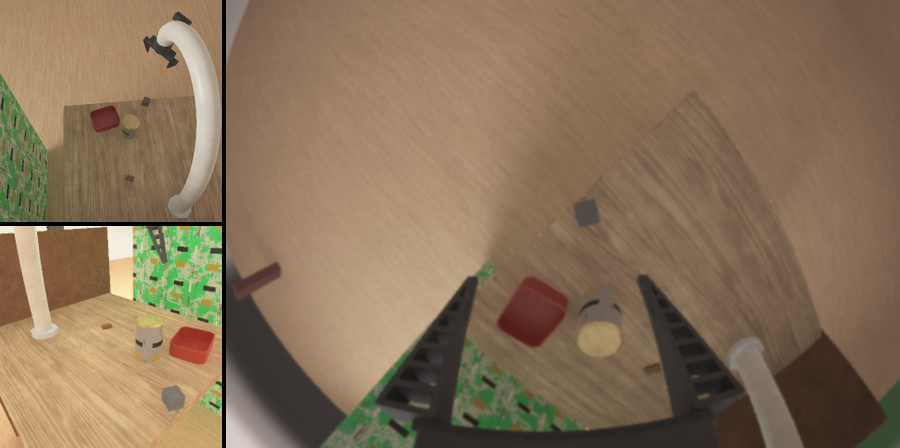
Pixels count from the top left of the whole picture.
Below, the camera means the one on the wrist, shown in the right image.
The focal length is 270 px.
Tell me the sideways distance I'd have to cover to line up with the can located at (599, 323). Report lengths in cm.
7.5cm to the right.

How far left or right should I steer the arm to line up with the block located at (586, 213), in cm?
5.7cm to the right.

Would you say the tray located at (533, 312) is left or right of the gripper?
Left.

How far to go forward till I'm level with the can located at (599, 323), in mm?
About 121mm.

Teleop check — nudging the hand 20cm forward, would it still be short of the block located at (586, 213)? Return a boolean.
True

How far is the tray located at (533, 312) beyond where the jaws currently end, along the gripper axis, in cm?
About 22.6cm.

